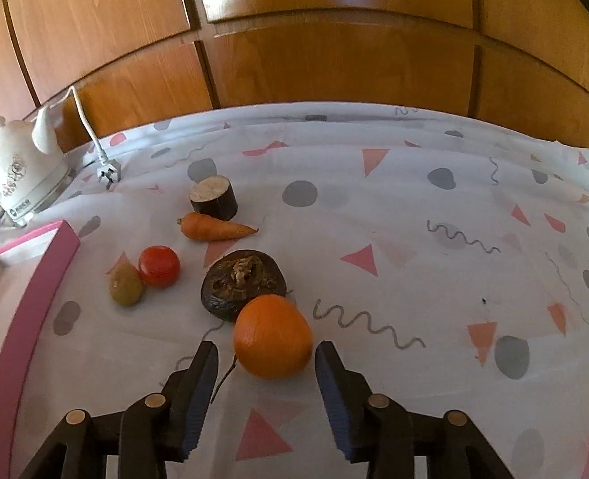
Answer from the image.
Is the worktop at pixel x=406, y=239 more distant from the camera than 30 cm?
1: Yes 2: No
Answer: 2: No
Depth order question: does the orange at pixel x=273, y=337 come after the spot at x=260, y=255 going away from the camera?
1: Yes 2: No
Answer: 2: No
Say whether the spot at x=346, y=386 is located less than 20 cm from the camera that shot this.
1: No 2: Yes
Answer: 2: Yes
